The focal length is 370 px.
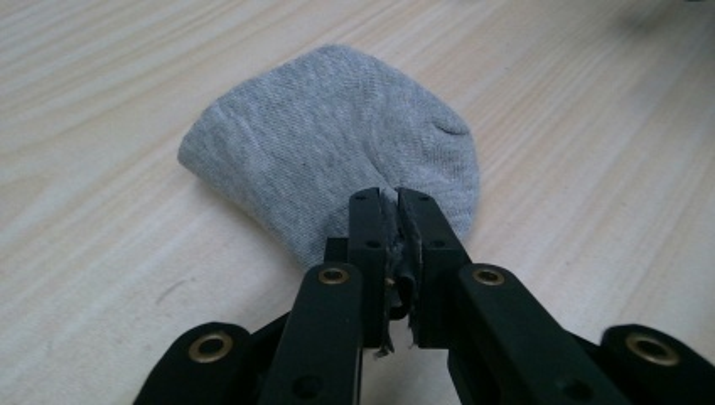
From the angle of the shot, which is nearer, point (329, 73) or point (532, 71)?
point (329, 73)

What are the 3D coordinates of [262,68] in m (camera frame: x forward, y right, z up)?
(0.147, -0.038, 0.054)

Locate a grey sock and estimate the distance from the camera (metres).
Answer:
(338, 159), 0.097 metres

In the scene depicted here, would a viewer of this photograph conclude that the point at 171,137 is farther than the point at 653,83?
No

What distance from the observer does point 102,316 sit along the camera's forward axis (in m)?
0.101

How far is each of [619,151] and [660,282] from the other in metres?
0.052

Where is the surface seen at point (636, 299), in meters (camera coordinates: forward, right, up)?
(0.115, 0.088, -0.031)

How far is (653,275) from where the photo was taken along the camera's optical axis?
0.119 metres

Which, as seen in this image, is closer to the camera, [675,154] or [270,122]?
[270,122]

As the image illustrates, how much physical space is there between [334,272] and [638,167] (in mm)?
134

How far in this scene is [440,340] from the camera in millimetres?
75

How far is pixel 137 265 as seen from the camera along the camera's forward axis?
0.108 meters

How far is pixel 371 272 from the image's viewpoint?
2.84 inches

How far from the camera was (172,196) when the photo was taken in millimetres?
119

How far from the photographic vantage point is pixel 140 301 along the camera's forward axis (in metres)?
0.104

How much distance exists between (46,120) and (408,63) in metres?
0.137

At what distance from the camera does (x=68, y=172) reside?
120 mm
